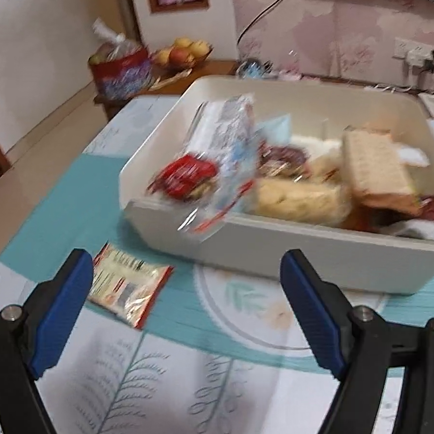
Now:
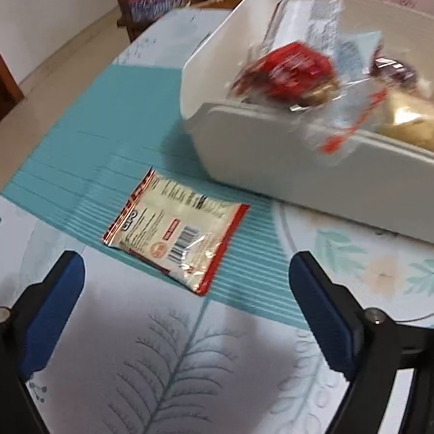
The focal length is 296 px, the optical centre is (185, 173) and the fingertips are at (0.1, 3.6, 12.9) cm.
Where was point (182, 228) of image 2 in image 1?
[126, 284]
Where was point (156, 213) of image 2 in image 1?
[109, 274]
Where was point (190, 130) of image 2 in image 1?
[128, 216]
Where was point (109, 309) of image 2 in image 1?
[77, 340]
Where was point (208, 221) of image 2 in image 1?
[143, 279]
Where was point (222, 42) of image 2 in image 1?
[157, 141]
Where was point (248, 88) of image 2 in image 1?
[156, 189]
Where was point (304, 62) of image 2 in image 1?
[188, 171]
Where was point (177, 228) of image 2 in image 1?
[123, 284]
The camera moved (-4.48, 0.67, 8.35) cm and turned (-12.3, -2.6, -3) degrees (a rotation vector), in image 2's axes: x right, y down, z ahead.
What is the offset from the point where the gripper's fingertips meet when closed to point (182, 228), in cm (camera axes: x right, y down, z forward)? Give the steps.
In image 1: (126, 284)
Lens distortion: too large to triangulate
Estimated depth ≈ 19.3 cm
Right of the camera = (x - centre x) · depth / focal length = (182 - 185) · 19.3 / 296 = -0.2 cm
Down from the camera = (y - centre y) · depth / focal length = (228 - 173) · 19.3 / 296 = 3.6 cm
From the fingertips = (right, down, depth) - fingertips = (-0.2, 3.6, 19.3) - (0.1, 3.6, 12.9) = (-0.3, 0.0, 6.4) cm
If I closed now, would that point be between the fingertips? no
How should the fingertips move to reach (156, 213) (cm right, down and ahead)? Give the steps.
In image 1: (109, 274)
Lens distortion: too large to triangulate
Estimated depth ≈ 20.4 cm
Right of the camera = (x - centre x) · depth / focal length = (156 - 185) · 20.4 / 296 = -2.0 cm
Down from the camera = (y - centre y) · depth / focal length = (213 - 173) · 20.4 / 296 = 2.8 cm
From the fingertips = (right, down, depth) - fingertips = (-2.0, 2.8, 20.4) - (0.1, 3.6, 12.9) = (-2.1, -0.8, 7.5) cm
If I closed now, would that point be between the fingertips? no
